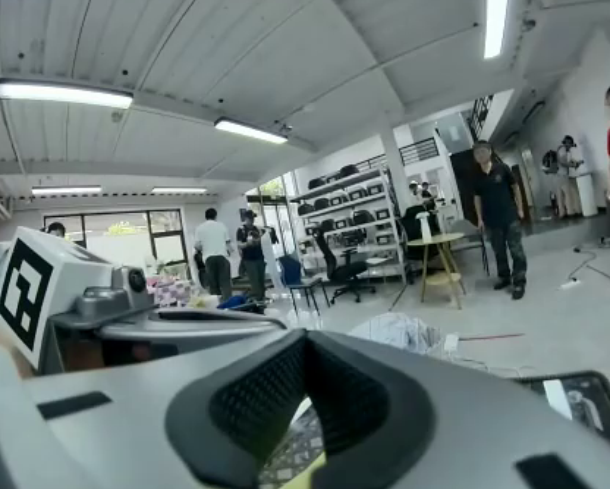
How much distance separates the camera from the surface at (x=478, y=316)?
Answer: 5.3 ft
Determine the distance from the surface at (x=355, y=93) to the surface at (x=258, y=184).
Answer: 10.1 ft
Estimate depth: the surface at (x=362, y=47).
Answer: 5.3 ft
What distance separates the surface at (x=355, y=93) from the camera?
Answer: 8.4 ft
